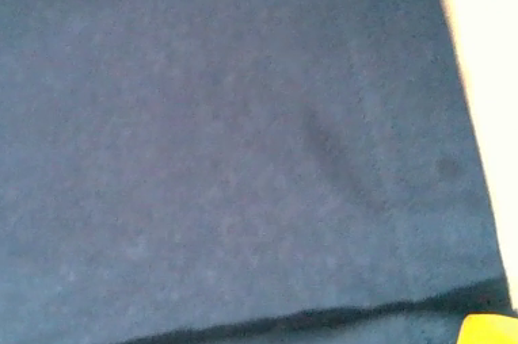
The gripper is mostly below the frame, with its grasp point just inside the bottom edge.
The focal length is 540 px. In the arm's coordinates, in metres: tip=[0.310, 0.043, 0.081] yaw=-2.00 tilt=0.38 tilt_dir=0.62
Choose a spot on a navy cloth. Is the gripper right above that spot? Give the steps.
Navy cloth: at (118, 115)
Where the gripper would land: (271, 201)
Error right in the image ≈ -0.048 m
Error up in the image ≈ 0.023 m
Image right, in the arm's axes = (cos(yaw), sin(yaw)) = (cos(-2.00), sin(-2.00)) = (-0.416, -0.909)
Image up, in the arm's axes = (-sin(yaw), cos(yaw)) = (0.909, -0.416)
Move = error right × image right + error up × image up = -0.048 × (-0.416, -0.909) + 0.023 × (0.909, -0.416) = (0.041, 0.034) m
New position = tip + move = (0.310, 0.043) + (0.041, 0.034) = (0.351, 0.077) m
Distance to move = √(0.041² + 0.034²) = 0.053 m
Lined up (within 0.02 m)? 0.053 ≥ 0.02, so no
